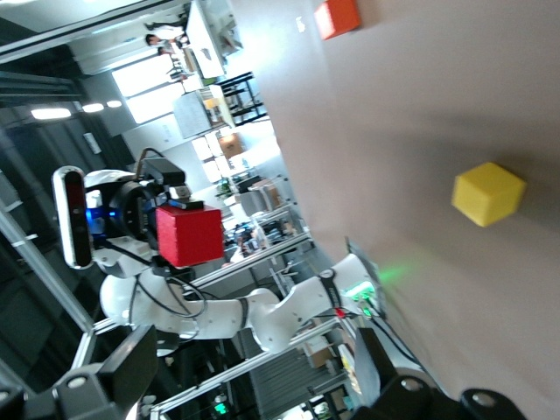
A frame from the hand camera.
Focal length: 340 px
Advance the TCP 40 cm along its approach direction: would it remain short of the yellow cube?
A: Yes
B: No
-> B
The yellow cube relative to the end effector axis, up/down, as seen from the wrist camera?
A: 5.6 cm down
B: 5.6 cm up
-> B
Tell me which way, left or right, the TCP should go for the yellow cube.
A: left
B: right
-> B
